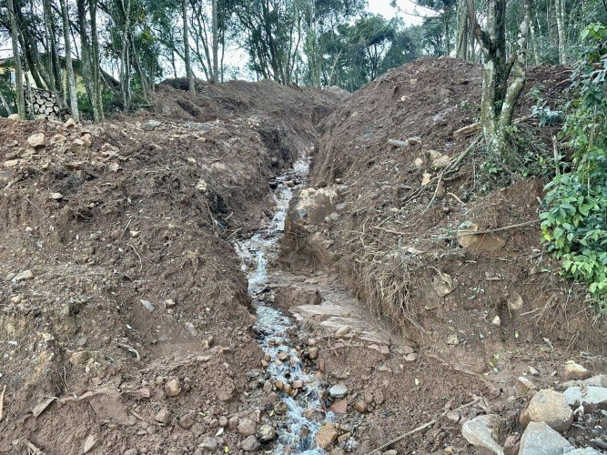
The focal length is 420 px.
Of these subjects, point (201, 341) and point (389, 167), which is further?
point (389, 167)

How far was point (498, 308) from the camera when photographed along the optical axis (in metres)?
4.44

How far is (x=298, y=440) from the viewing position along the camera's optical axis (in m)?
3.88

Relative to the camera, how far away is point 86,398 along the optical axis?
147 inches

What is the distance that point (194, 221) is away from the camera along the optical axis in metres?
6.05

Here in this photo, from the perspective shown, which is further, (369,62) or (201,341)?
(369,62)

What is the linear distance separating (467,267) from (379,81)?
7.61 m

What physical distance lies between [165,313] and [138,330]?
0.35 metres

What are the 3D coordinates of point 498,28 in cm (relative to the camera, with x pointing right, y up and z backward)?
(244, 249, -528)

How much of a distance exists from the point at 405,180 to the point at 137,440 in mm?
4793

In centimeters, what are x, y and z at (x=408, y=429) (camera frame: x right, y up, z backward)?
(93, -179, -372)

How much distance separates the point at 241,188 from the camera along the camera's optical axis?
844 centimetres

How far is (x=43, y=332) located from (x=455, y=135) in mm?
5942

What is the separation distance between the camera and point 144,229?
220 inches

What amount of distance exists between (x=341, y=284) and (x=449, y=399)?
2.51 m

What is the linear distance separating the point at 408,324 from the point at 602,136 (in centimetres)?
269

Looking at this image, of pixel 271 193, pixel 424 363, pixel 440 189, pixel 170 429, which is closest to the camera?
pixel 170 429

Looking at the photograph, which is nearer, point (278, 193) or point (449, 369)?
point (449, 369)

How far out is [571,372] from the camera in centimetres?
371

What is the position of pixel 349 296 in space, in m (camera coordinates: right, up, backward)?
(0.64, -0.97, -5.92)

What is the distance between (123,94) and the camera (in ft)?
36.1

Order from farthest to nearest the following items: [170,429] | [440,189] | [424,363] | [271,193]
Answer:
[271,193]
[440,189]
[424,363]
[170,429]

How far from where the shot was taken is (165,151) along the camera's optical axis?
24.3 ft
